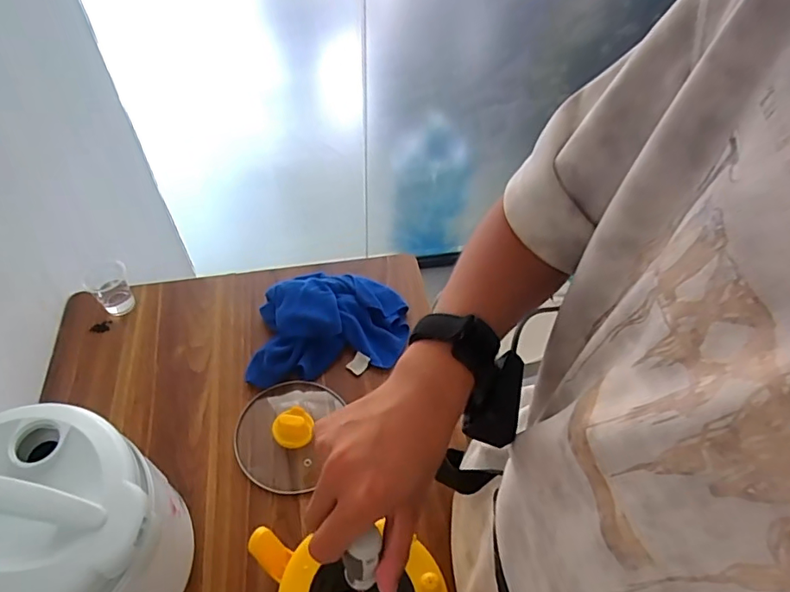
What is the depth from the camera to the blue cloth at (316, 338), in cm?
76.8
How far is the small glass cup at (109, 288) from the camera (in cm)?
84.4
